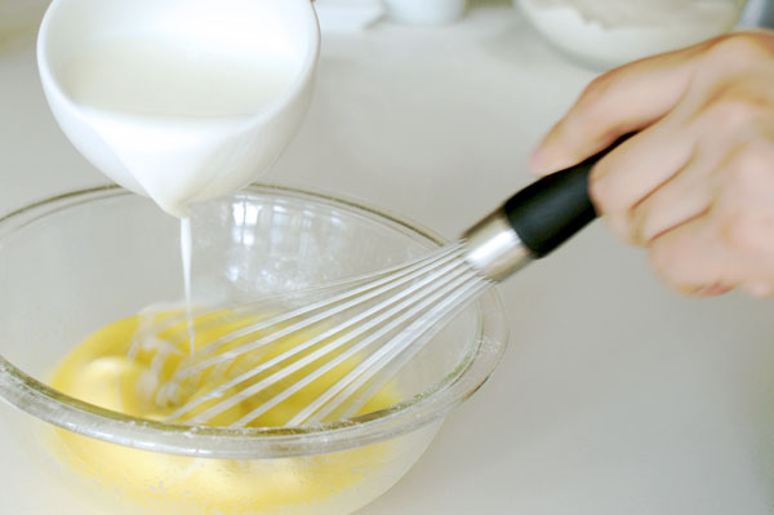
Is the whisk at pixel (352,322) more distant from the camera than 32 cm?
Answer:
Yes
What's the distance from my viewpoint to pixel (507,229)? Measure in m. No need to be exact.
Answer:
Around 0.51 m
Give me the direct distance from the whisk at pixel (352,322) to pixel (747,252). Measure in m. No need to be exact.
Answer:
Around 0.15 m
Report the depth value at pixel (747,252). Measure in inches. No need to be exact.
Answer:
Around 19 in
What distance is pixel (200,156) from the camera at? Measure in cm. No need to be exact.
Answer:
Around 49 cm
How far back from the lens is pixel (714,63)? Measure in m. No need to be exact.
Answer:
Around 0.49 m
